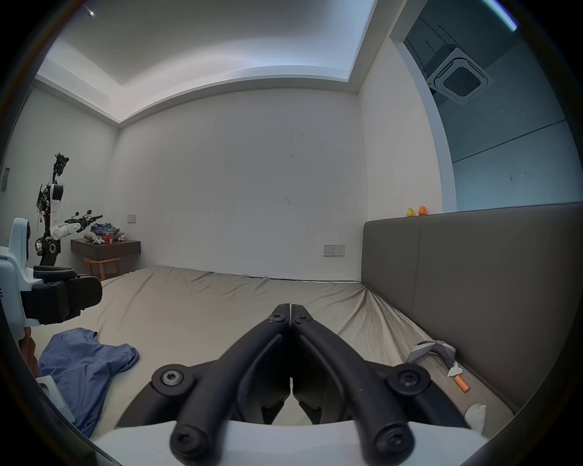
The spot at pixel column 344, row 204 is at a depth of 4.5 ft.
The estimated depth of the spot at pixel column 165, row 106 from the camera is 4.4 ft.
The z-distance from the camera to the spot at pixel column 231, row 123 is 4.5 ft.
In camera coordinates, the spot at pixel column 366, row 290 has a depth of 3.7 ft.
